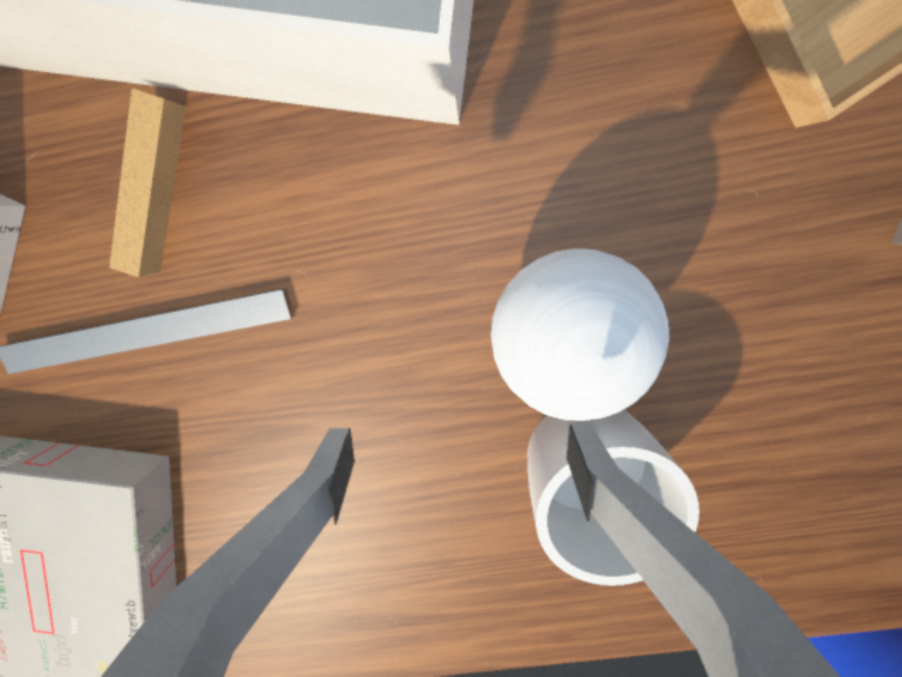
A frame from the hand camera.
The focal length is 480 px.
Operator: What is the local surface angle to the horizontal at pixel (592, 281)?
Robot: 49°
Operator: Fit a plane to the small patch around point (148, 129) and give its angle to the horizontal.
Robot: 0°
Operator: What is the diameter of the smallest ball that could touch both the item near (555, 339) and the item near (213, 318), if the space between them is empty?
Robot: 94mm
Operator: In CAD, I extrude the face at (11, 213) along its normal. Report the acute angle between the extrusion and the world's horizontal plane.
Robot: 0°
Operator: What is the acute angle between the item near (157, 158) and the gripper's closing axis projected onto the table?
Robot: 71°
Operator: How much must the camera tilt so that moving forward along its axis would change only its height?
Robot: 16°
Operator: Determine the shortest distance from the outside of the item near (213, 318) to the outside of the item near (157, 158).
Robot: 19mm
